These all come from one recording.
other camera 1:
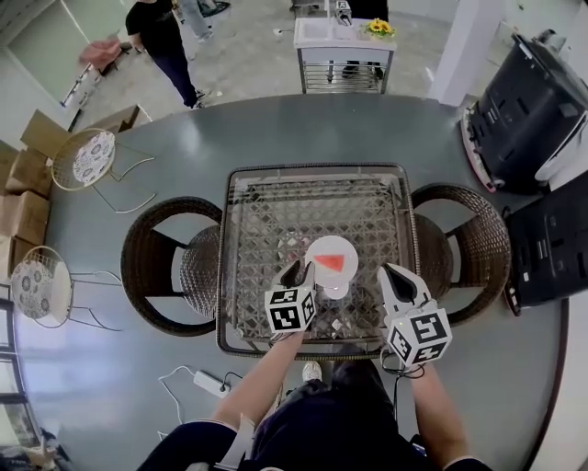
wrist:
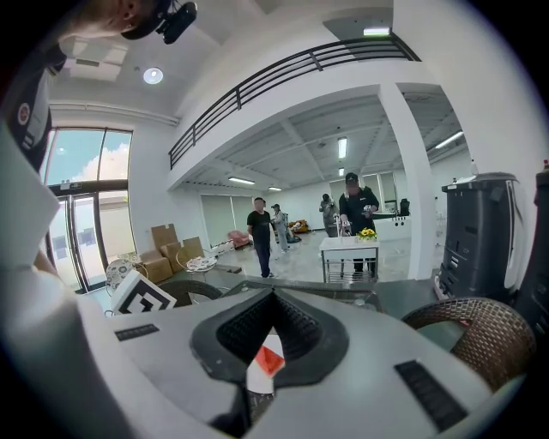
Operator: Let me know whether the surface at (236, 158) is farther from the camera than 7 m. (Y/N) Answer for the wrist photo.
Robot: N
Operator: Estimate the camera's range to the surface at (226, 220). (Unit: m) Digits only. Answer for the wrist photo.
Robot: 4.87
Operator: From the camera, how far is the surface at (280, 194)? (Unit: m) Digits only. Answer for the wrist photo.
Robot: 5.85
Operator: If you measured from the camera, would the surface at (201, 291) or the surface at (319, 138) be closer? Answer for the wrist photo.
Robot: surface at (201, 291)
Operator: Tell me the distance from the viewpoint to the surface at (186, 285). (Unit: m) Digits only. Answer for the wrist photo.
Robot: 0.64
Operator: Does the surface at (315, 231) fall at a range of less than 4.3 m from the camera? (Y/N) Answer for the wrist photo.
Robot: N
